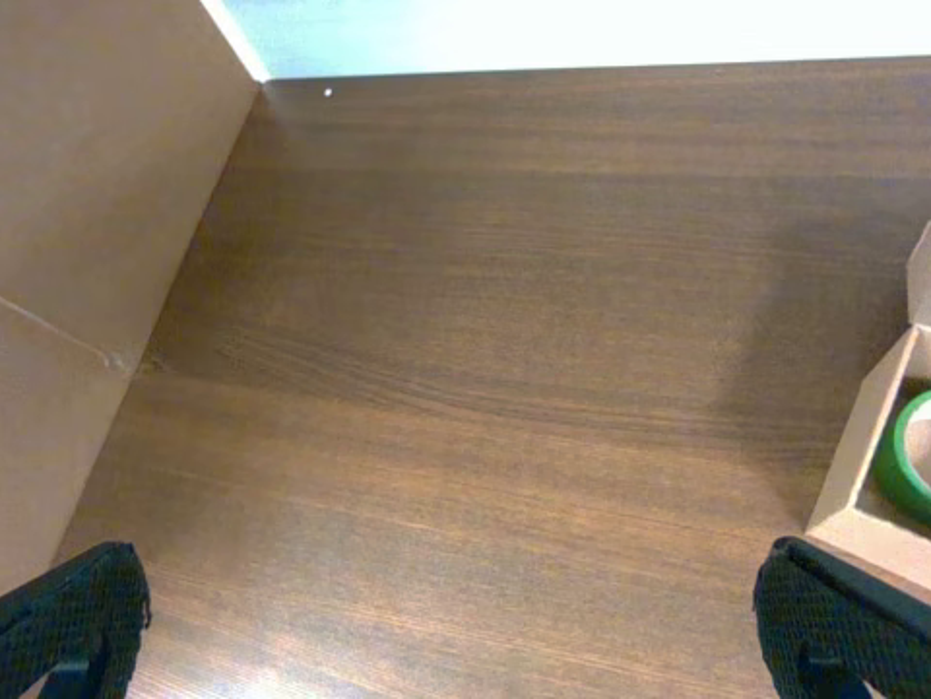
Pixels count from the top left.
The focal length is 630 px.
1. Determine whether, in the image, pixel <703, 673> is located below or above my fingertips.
below
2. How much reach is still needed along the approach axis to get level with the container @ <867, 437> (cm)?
26.9 centimeters
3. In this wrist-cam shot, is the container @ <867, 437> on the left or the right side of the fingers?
right
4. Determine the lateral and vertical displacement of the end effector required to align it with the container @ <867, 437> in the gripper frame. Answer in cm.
right by 26.2 centimeters; down by 15.7 centimeters
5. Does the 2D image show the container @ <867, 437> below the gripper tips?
no
